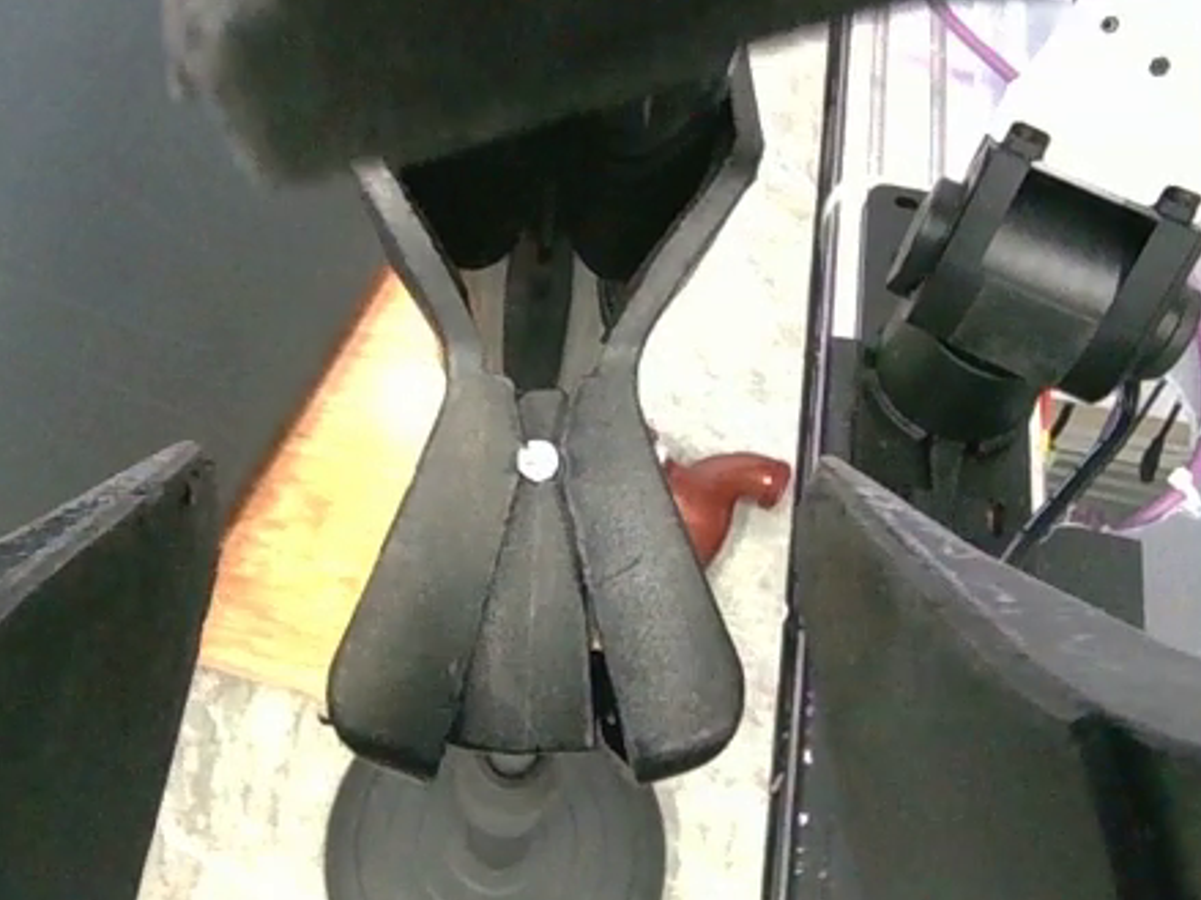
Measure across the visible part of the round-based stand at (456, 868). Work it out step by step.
Physical size ~ 10.8 cm
Endpoints: (326, 868), (663, 868)
Size in the image = 663 - 326 = 337 px
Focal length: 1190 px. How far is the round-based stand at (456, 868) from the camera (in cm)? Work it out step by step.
Depth = focal length * physical size / size in the image = 1190 * 10.8 / 337 = 38.1 cm
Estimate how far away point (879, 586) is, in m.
0.11
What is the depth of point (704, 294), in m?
0.51
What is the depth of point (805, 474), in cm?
46.4
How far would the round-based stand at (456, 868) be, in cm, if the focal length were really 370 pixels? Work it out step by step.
Depth = focal length * physical size / size in the image = 370 * 10.8 / 337 = 11.9 cm
